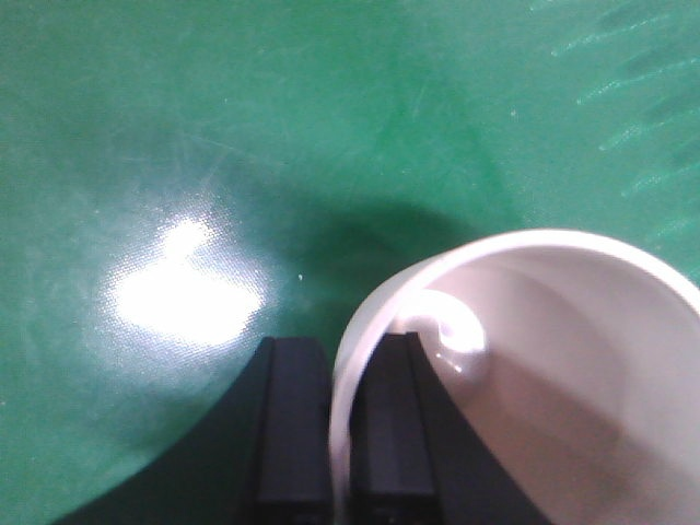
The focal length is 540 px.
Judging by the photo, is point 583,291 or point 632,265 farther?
point 583,291

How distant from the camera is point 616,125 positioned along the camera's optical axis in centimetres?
20.8

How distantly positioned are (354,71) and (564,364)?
0.12 m

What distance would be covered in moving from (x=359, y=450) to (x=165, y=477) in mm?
28

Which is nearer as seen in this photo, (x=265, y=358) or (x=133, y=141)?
(x=265, y=358)

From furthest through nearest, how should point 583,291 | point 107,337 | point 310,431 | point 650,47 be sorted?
point 650,47 → point 107,337 → point 583,291 → point 310,431

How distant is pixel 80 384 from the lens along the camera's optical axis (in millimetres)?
188

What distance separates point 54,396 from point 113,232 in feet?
0.20

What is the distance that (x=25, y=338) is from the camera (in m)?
0.19

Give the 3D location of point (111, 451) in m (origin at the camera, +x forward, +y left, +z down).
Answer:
(0.188, 0.080, 0.074)

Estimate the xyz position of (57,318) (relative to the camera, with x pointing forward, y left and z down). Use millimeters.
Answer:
(189, 99, 28)

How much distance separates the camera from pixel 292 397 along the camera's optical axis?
0.299 feet

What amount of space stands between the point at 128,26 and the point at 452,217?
137 mm

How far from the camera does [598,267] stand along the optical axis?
11.1cm

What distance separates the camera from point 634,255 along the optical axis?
100mm

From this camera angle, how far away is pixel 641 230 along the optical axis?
0.21 meters

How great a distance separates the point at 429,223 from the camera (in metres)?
0.20

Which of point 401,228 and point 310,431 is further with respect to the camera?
point 401,228

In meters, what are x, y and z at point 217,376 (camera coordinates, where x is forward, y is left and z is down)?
(0.192, 0.044, 0.049)

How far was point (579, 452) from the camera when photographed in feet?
0.43

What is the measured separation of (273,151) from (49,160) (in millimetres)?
79

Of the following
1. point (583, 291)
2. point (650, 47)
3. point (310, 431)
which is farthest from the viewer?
point (650, 47)

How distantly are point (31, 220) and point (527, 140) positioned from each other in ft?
0.60
